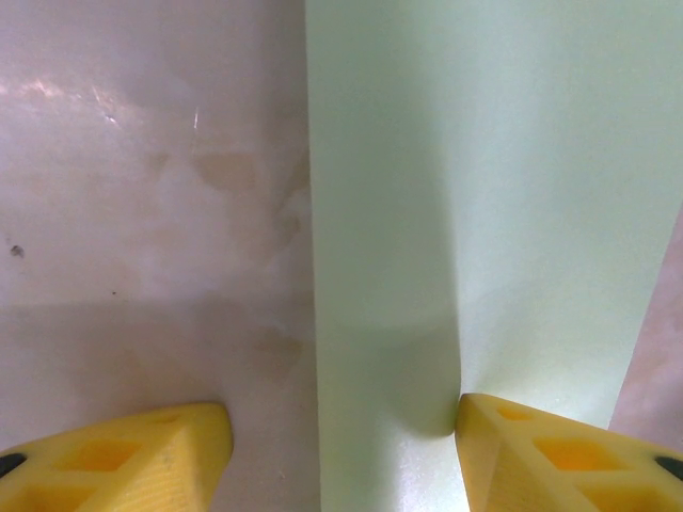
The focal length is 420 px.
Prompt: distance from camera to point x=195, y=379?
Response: Somewhere near 8.5 cm.

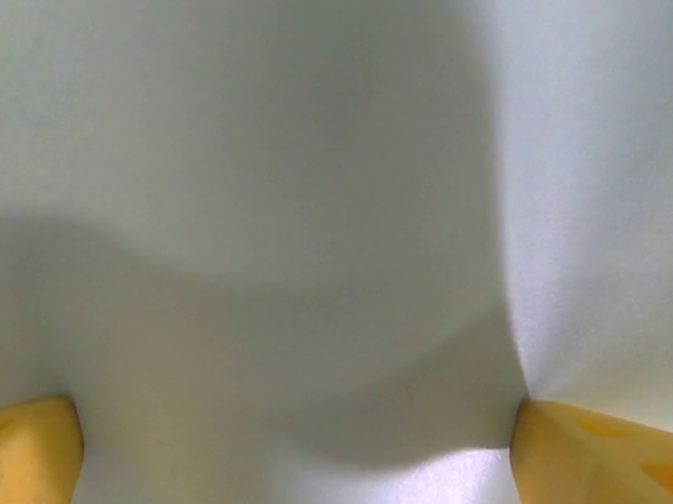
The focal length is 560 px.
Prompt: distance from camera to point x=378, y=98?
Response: Somewhere near 6.9 cm.

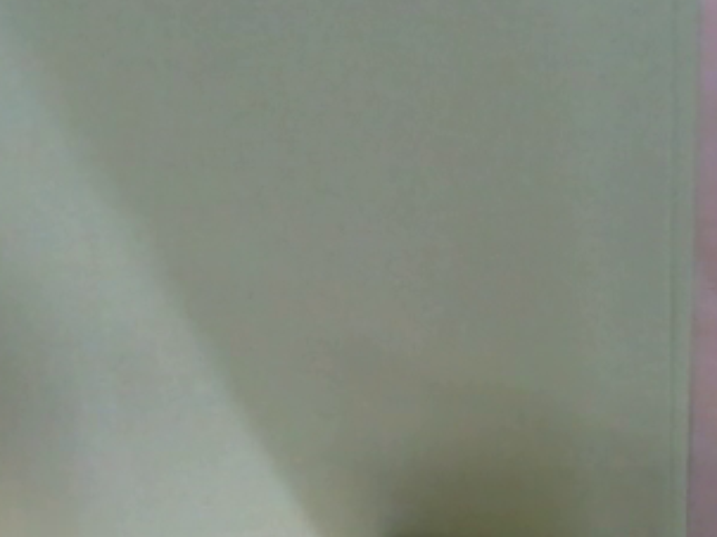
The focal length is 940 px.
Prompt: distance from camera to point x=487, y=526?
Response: Somewhere near 8.4 cm.

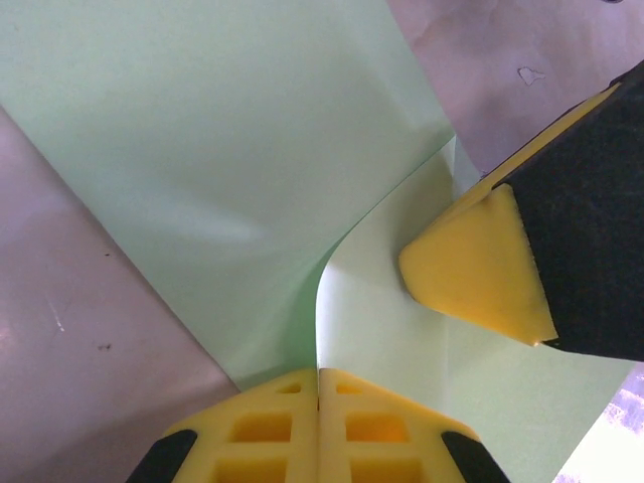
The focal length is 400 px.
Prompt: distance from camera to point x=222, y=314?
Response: Somewhere near 8.7 cm.

